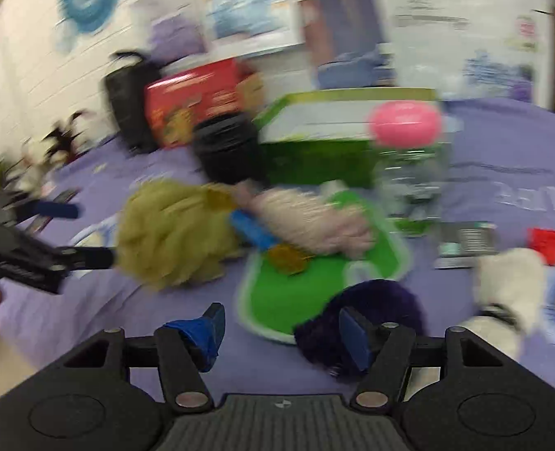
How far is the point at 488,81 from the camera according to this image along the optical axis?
0.442 m

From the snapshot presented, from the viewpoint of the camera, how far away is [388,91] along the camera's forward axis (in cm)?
46.4

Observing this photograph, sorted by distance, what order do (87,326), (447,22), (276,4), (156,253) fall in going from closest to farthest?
(156,253) → (87,326) → (447,22) → (276,4)

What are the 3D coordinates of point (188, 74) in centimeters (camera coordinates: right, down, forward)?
(-18.4, -31.2, 56.2)

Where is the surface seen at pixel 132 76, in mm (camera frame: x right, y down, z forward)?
(-328, -337, 580)

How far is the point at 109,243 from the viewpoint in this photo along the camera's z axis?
40.3 centimetres

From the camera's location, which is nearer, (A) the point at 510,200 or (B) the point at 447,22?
(A) the point at 510,200

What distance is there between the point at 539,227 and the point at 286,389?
310 mm

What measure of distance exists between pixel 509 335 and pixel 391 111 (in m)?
0.201

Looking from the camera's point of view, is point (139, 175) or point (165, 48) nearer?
point (139, 175)

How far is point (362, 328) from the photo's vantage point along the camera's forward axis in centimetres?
9.7

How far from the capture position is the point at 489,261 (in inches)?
8.13

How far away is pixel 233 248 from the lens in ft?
0.984

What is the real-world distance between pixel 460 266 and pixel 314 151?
215mm

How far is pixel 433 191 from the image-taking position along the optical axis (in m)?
0.261

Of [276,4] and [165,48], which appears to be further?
[165,48]

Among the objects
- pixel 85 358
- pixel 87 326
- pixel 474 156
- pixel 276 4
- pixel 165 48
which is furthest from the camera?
pixel 165 48

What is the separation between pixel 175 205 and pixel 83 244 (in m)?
0.273

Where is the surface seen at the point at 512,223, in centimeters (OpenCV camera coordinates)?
(25.7, -0.5, 26.4)

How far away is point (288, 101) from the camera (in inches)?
21.55

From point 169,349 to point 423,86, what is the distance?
61.8 cm

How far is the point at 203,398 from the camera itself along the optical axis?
0.056 meters

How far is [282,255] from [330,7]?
1.586 ft
